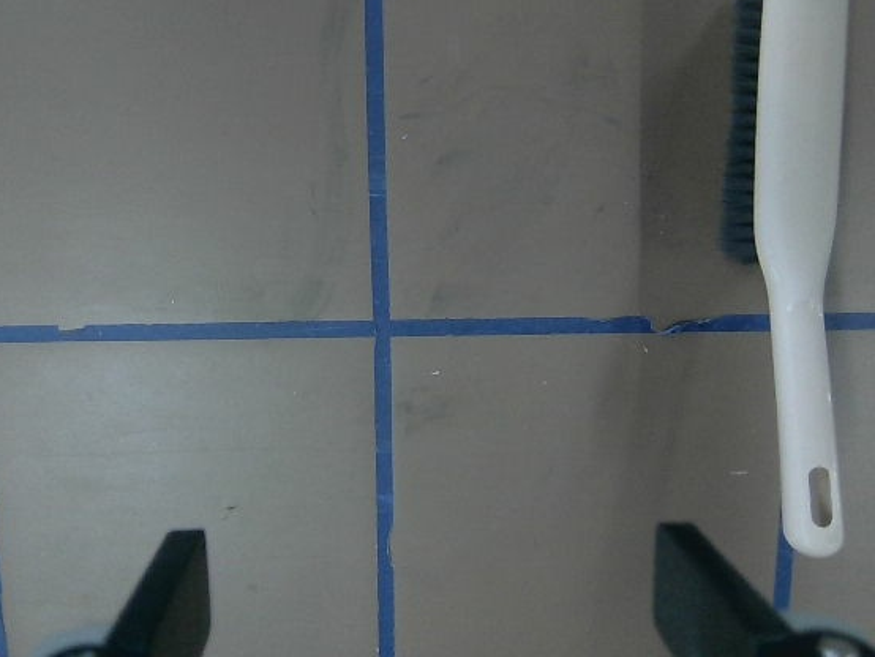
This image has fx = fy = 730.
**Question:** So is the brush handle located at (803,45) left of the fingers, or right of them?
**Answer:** right

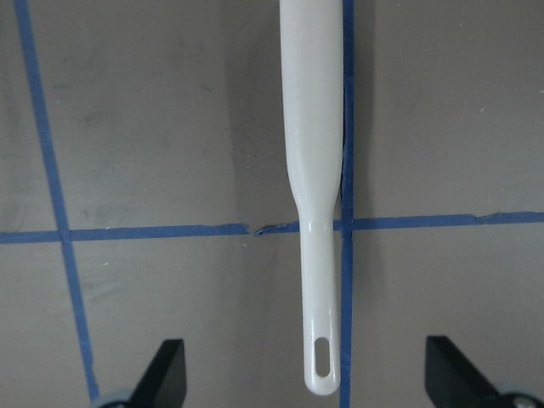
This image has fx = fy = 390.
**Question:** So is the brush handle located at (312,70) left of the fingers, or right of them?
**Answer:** right

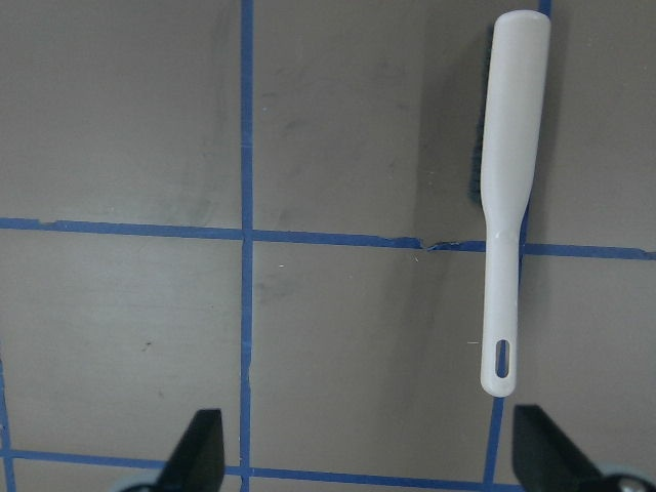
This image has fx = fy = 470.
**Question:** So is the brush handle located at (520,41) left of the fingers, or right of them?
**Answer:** right

